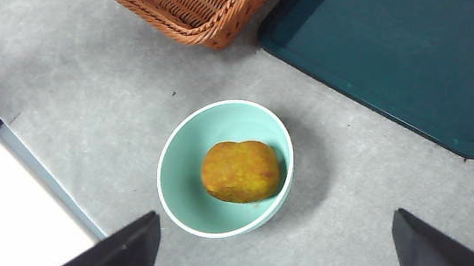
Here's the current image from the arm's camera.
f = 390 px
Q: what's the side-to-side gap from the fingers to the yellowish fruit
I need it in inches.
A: left by 1.2
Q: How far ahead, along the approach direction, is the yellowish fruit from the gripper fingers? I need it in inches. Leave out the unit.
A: 7.6
